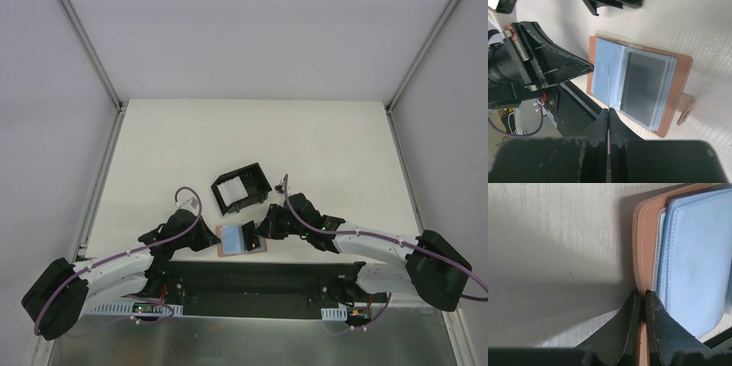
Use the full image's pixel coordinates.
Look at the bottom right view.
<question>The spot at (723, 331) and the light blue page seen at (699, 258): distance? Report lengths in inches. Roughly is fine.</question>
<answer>~4 in.</answer>
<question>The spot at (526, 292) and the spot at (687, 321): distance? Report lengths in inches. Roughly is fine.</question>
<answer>~4 in.</answer>
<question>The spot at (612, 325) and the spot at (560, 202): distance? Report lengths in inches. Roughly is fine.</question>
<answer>~2 in.</answer>
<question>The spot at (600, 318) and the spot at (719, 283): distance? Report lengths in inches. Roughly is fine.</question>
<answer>~3 in.</answer>
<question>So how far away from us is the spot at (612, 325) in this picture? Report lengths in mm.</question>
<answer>~97 mm.</answer>
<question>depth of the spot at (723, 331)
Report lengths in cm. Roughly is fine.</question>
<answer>~23 cm.</answer>
